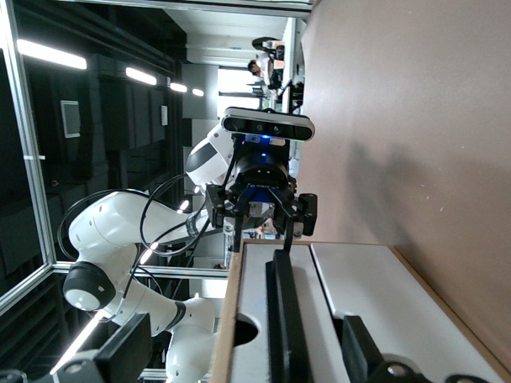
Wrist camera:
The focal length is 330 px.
To grasp the handle at <281, 312>, the jaws have to slide right.
Ignoring sideways offset, the handle at <281, 312> is ahead of the fingertips along the tool axis by 0.055 meters.
